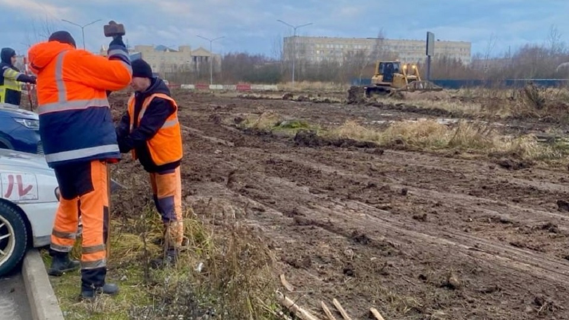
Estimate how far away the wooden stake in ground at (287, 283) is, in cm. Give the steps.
Endpoints: (279, 275), (292, 291)
True size: about 17.9 cm
Size in pixels = sqrt((292 - 279)^2 + (291 - 275)^2) = 21 px
Focal length: about 570 px
Distance = focal length * true size / size in pixels = 570 * 17.9 / 21 = 485.9 cm
